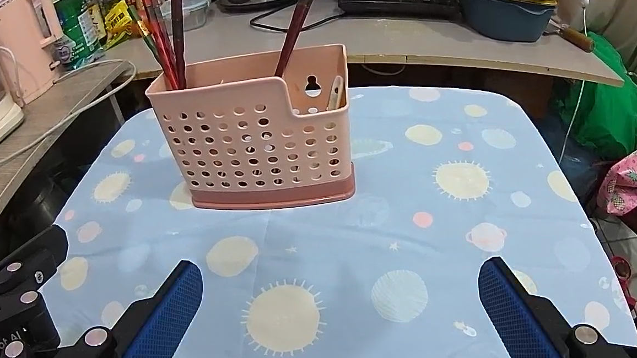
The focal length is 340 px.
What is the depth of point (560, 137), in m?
0.794
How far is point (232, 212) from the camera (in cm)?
35.3
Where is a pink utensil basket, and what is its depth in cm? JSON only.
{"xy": [250, 140], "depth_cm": 30.1}
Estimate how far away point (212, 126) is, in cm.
29.1
